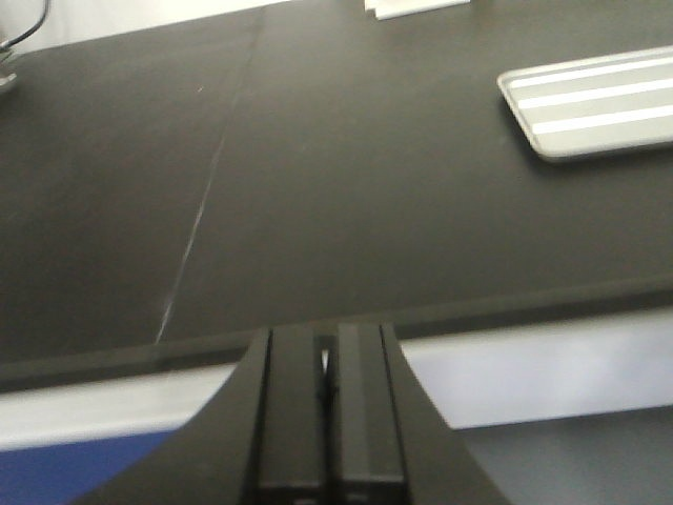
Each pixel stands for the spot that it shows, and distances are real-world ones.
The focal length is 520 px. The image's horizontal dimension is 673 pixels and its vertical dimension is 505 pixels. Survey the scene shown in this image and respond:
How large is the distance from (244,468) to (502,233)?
0.944ft

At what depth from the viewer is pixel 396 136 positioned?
1.476 feet

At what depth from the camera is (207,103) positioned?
0.596 metres

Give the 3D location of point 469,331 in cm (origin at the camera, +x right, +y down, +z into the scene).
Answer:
(7.9, 5.6, 28.7)

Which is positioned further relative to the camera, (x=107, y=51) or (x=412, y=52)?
(x=107, y=51)

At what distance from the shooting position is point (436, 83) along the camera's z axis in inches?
20.47

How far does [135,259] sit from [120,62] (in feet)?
1.744

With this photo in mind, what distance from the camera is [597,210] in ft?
1.074

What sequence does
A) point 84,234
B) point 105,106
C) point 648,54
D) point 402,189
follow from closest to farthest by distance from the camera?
point 402,189 < point 84,234 < point 648,54 < point 105,106

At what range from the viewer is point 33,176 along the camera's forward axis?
528 mm

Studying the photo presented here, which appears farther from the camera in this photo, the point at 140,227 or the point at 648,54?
the point at 648,54

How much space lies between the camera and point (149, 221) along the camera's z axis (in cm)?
41.7

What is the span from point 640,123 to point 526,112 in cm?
8.5

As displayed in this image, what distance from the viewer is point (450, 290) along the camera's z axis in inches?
11.72

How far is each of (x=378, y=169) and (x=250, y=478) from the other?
356mm

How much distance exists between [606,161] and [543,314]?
0.484 feet

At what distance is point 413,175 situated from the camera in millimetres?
398

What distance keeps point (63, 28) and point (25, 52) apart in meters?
0.084

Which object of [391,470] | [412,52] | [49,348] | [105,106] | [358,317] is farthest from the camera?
[105,106]

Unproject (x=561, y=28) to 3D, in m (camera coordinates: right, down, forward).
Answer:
(0.255, -0.220, 0.568)

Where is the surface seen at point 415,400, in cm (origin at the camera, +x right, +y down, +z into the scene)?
(1.5, 2.9, 9.0)

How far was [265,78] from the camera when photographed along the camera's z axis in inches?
24.53

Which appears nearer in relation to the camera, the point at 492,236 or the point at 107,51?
the point at 492,236
